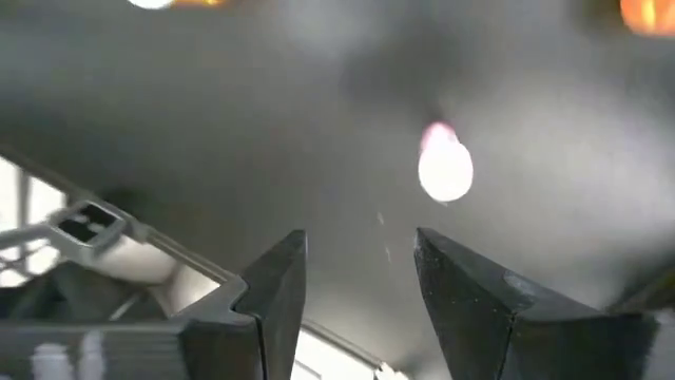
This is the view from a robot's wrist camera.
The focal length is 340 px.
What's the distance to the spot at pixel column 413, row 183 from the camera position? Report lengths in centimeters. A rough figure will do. Estimated at 26 centimeters.
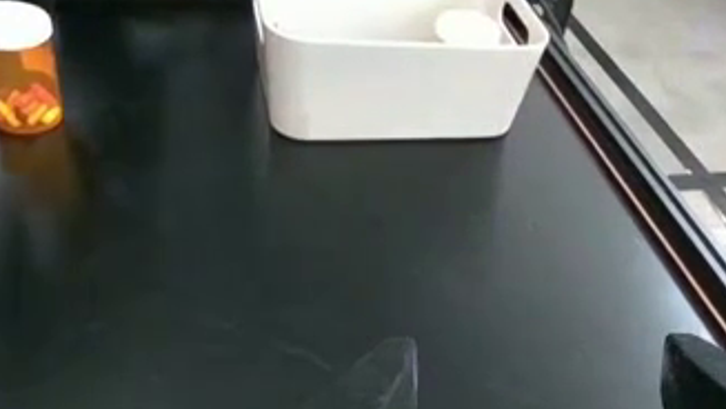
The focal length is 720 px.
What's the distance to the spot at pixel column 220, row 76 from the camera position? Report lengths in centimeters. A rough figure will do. Estimated at 56 centimeters.
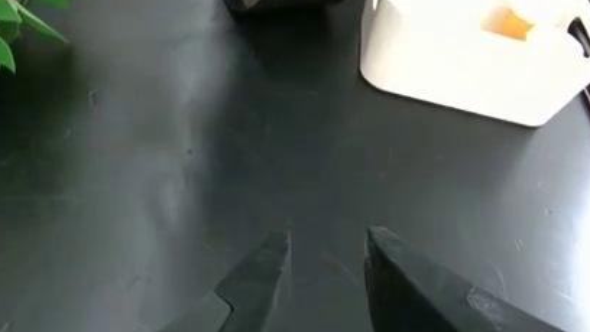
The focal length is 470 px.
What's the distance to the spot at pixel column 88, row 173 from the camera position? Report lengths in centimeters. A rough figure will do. Estimated at 30 centimeters.
